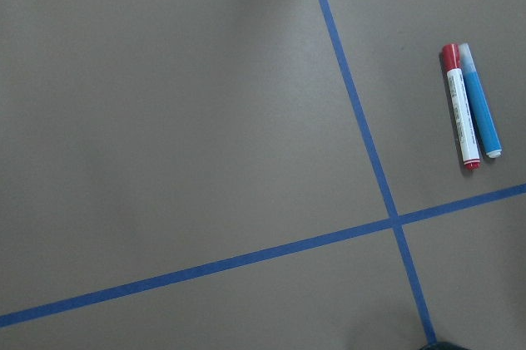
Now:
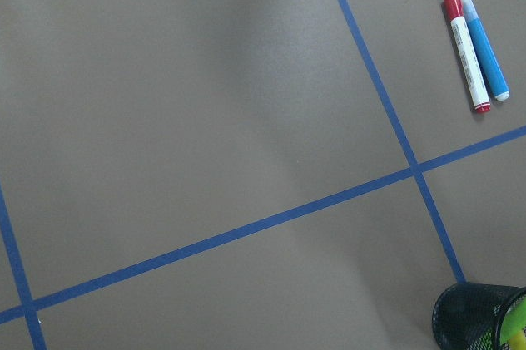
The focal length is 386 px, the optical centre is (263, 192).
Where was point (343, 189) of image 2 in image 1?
[316, 235]
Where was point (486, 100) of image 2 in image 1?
[476, 156]
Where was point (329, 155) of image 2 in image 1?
[306, 199]
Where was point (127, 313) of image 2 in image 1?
[78, 342]
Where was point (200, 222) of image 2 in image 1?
[165, 255]
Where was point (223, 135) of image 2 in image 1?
[199, 169]
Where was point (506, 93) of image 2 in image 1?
[498, 151]
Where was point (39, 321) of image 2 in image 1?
out of view
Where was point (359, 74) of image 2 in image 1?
[346, 118]
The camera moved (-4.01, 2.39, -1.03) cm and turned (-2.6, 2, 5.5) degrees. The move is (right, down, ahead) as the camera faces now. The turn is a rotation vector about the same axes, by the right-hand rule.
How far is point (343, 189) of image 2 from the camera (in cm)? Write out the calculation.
Same point in image 1: (316, 235)
Lens distortion: small
Corrected for the turn = (316, 235) rotated by (2.6, -2, -5.5) degrees = (305, 213)
Shift in x = 305 - 343 = -38 px
Pixels from centre = 305 - 263 = 42 px
Depth = (focal length * move right - pixels from centre * move ahead) / shift = (386 * (-4.01) - 42 * (-1.03)) / (-38) = (-1547.86 - (-43.26)) / (-38) = -1504.6 / (-38) = 39.6 cm
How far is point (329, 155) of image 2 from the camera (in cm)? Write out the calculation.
Same point in image 1: (306, 199)
Lens distortion: small
Corrected for the turn = (306, 199) rotated by (2.6, -2, -5.5) degrees = (292, 178)
Shift in x = 292 - 329 = -37 px
Pixels from centre = 292 - 263 = 29 px
Depth = (focal length * move right - pixels from centre * move ahead) / shift = (386 * (-4.01) - 29 * (-1.03)) / (-37) = (-1547.86 - (-29.87)) / (-37) = -1517.99 / (-37) = 41.0 cm
